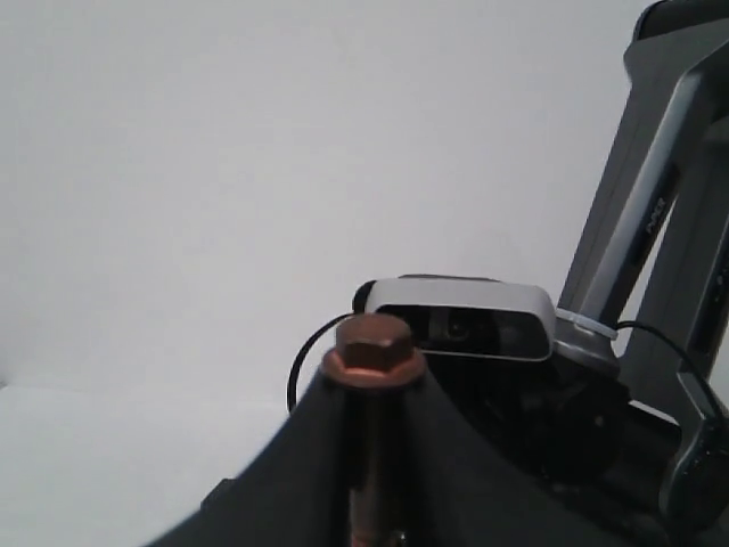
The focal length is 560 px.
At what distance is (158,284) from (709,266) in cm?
57.9

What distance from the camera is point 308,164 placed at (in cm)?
67.0

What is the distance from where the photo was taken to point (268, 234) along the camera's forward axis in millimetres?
682

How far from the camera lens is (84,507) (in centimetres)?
49.1

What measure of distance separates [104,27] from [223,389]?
0.449 metres

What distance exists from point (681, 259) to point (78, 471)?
55.6cm

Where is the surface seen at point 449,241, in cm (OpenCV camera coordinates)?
(10.1, -1.0, 67.3)

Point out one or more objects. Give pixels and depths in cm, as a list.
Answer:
- copper-coloured hex-head bolt (373, 353): 9.6 cm

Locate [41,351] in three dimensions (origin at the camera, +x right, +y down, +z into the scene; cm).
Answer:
(-40.7, 12.9, 71.5)

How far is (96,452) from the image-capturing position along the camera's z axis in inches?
22.83

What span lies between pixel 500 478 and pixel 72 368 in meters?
0.758

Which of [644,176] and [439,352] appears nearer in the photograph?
[439,352]

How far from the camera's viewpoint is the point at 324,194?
0.674m

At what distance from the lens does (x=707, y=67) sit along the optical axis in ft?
1.019

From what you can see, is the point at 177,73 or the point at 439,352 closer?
the point at 439,352

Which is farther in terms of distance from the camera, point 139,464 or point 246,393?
point 246,393

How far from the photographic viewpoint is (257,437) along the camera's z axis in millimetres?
622

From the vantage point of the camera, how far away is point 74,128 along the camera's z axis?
0.668m
